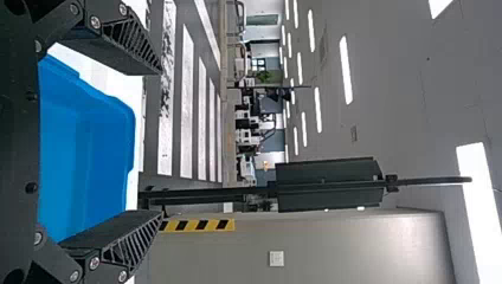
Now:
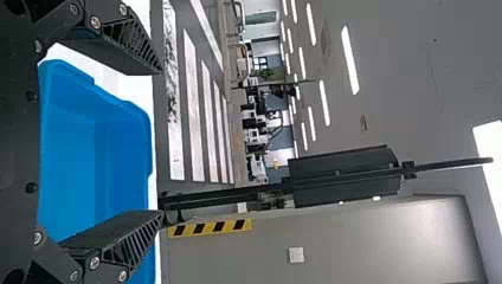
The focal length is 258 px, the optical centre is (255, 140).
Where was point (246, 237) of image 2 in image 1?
[229, 237]
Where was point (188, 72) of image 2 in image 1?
[185, 68]
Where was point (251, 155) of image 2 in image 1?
[241, 156]
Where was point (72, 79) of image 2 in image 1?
[57, 73]
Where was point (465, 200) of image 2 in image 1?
[444, 216]
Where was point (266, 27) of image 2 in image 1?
[267, 30]
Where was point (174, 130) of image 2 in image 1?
[165, 125]
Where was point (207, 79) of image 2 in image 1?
[203, 77]
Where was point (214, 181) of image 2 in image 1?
[202, 179]
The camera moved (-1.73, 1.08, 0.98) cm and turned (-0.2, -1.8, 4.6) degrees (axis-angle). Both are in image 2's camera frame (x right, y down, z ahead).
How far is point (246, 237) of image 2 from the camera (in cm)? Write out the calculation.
In image 1: (229, 237)
Lens distortion: small
Corrected for the turn = (229, 237) rotated by (0.2, 1.8, -4.6) degrees = (245, 237)
Disparity in x = 245 - 246 = -1 px, too small to triangulate
Depth by eye ~ 233.6 cm
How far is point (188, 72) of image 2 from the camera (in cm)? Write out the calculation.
In image 1: (185, 68)
Lens distortion: small
Corrected for the turn = (185, 68) rotated by (0.2, 1.8, -4.6) degrees = (188, 73)
Disparity in y = 73 - 72 = 1 px, too small to triangulate
Depth by eye ~ 371.9 cm
